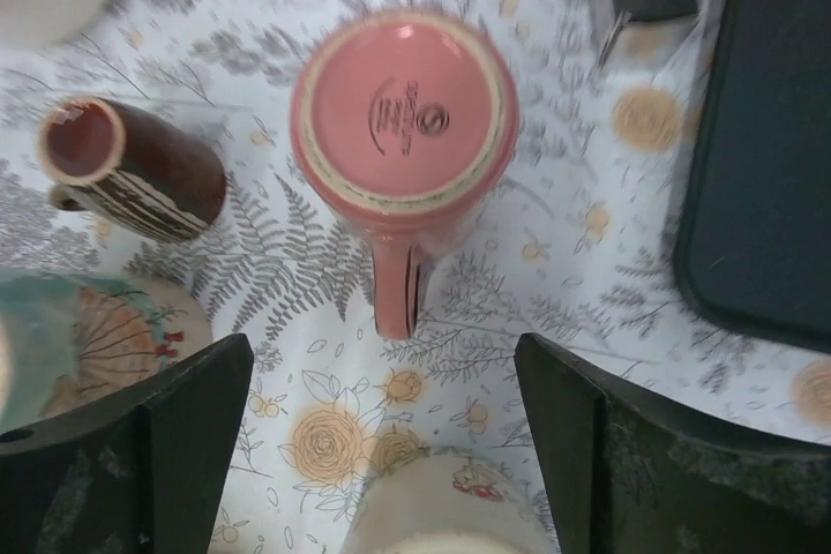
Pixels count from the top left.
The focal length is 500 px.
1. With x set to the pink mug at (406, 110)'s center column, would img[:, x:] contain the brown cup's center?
no
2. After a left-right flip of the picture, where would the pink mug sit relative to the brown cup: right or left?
left
